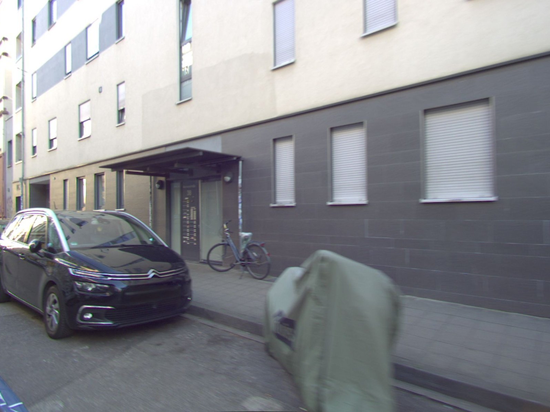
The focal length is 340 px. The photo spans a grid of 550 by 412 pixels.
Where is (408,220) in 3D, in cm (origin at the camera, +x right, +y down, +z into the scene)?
(209, 23, 550)

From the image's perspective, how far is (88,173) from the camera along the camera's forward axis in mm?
12874

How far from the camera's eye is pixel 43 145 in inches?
639

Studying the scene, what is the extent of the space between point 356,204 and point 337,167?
803 mm

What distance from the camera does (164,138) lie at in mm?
9763

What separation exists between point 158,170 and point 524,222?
715cm

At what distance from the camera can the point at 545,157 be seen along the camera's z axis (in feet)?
15.0

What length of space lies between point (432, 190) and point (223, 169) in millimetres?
4621

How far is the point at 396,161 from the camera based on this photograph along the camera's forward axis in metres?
5.62

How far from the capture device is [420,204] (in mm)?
5430

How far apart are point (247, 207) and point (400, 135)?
3.53 meters

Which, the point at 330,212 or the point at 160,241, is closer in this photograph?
the point at 160,241

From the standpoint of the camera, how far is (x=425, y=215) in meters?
5.35

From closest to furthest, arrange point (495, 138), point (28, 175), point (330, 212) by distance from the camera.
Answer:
point (495, 138) → point (330, 212) → point (28, 175)

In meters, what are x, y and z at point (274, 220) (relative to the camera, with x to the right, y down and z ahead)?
(-0.01, 0.30, 7.20)

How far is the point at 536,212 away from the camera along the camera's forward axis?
4518 millimetres

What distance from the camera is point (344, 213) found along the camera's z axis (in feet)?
20.3

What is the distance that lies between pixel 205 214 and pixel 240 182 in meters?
1.69

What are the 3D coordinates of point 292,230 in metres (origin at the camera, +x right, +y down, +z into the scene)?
(0.34, 0.48, 6.88)

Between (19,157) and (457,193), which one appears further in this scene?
(19,157)

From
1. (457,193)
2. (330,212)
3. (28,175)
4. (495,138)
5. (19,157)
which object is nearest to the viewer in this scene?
(495,138)

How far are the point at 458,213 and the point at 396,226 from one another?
0.90 m
